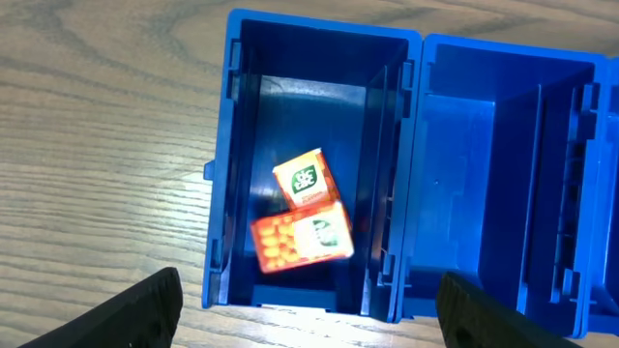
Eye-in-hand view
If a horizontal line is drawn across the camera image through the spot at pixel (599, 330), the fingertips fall above it.
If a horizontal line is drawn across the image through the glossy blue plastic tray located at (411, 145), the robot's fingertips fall below it.
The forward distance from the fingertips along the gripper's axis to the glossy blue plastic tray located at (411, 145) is 8 centimeters.
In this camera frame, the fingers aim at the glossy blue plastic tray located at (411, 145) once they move up.
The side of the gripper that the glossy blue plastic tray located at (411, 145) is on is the right.
